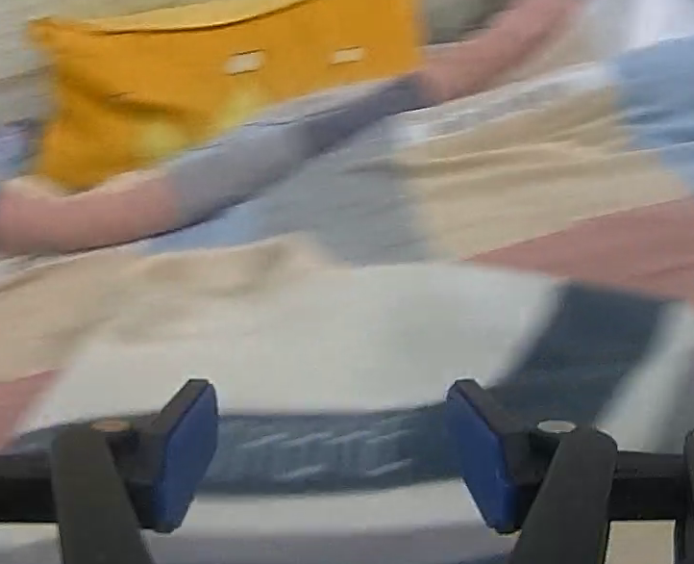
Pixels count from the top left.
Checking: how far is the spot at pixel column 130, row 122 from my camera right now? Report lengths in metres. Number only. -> 1.000
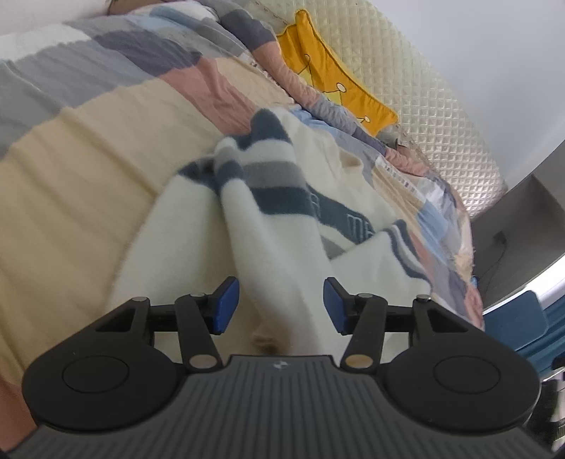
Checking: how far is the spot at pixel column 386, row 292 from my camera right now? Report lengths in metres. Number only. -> 0.354
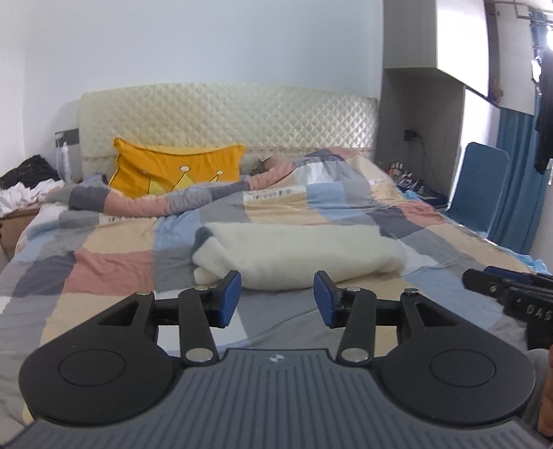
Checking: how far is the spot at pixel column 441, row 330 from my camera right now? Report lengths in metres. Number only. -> 0.064
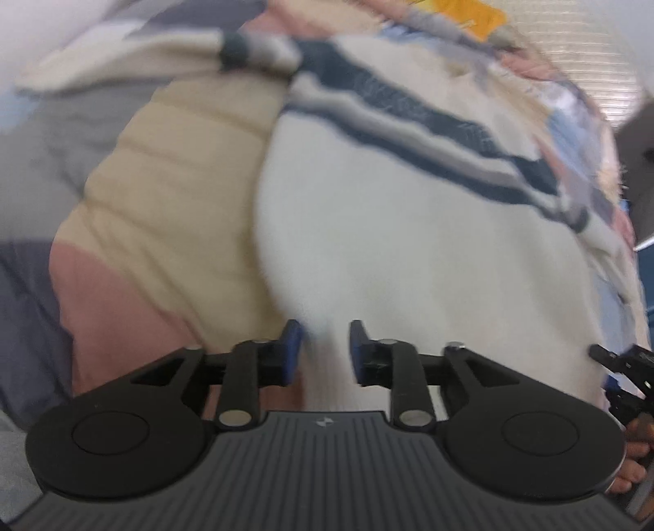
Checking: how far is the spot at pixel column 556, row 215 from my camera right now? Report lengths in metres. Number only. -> 0.426
